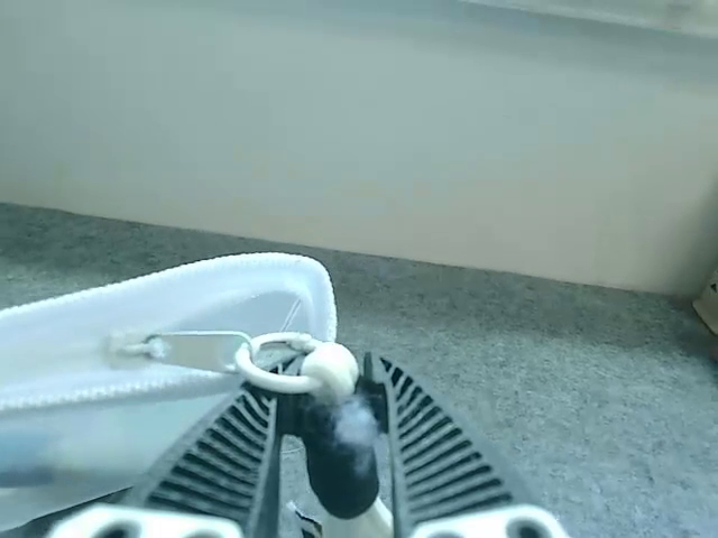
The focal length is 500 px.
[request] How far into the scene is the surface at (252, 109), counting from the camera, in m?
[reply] 0.46 metres
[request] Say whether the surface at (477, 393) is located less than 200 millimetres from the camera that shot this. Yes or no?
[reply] no
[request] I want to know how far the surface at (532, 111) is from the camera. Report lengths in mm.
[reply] 455 millimetres
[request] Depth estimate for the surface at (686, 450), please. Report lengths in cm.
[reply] 34 centimetres
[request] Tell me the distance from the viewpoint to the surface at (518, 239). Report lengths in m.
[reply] 0.52 metres
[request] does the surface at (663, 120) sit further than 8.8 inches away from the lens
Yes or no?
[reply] yes
